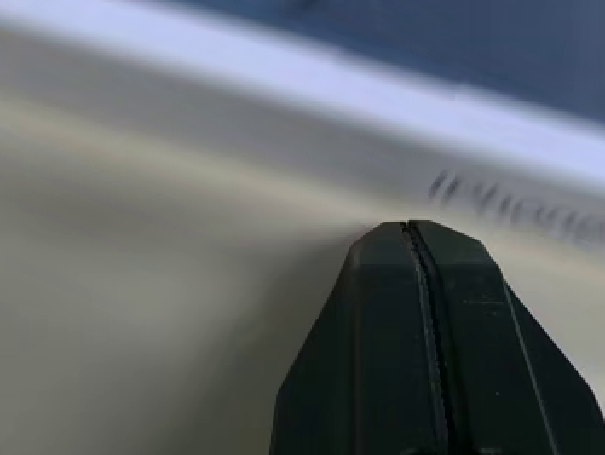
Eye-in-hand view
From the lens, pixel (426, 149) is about 9cm away.
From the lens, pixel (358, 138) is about 9cm away.
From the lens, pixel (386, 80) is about 9cm away.
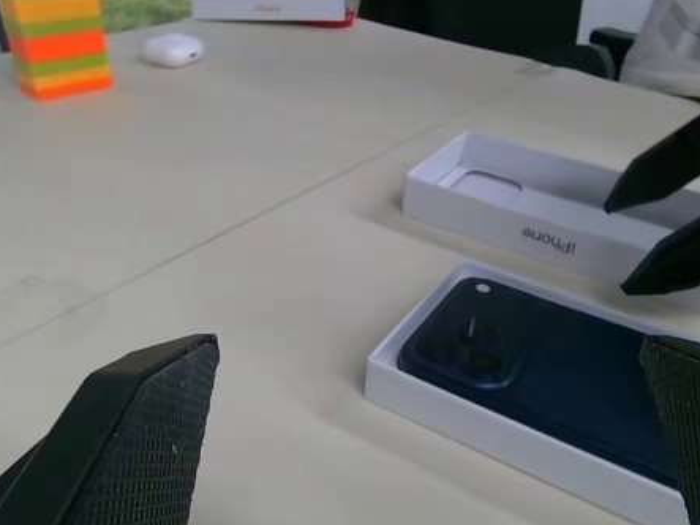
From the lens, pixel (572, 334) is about 25cm away.
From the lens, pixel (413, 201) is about 35cm away.
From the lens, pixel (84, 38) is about 46cm away.
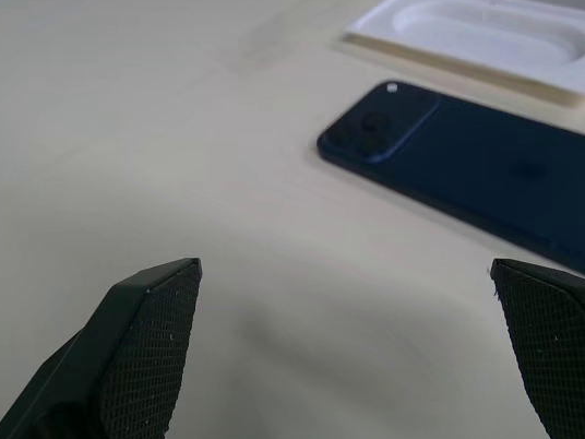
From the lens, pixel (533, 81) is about 24cm away.
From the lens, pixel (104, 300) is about 7cm away.
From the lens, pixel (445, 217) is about 19cm away.
